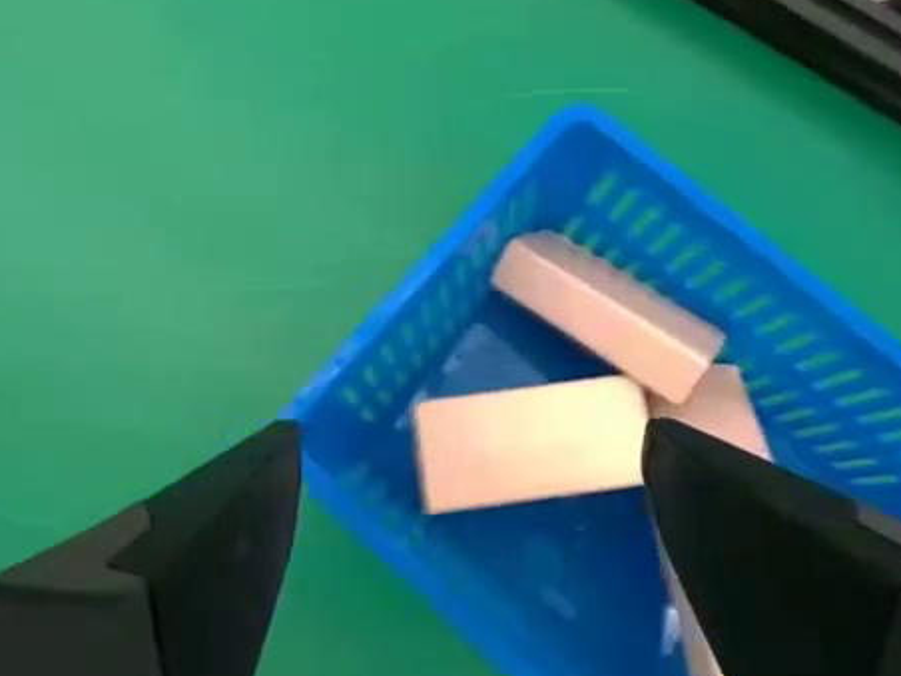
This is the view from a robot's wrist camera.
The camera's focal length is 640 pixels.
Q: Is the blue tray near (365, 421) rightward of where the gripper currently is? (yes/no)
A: No
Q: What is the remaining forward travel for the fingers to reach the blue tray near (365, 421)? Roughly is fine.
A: 5cm
